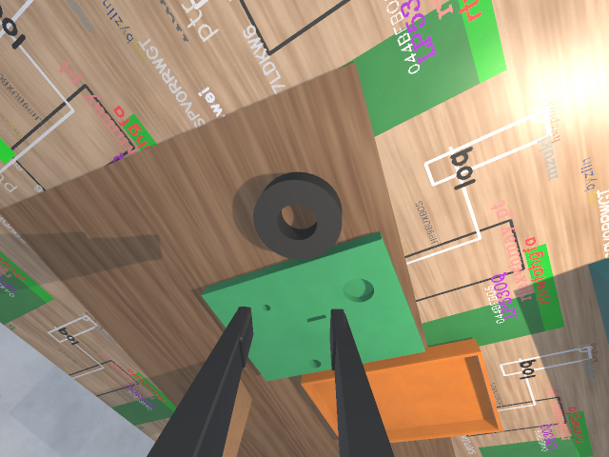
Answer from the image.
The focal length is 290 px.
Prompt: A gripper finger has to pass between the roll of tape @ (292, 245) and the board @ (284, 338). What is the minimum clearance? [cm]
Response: 0.6

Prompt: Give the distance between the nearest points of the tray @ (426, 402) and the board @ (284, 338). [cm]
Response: 1.1

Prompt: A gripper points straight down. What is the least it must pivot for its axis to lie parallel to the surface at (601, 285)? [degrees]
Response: 0

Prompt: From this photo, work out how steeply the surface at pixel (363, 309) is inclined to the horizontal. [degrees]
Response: 0

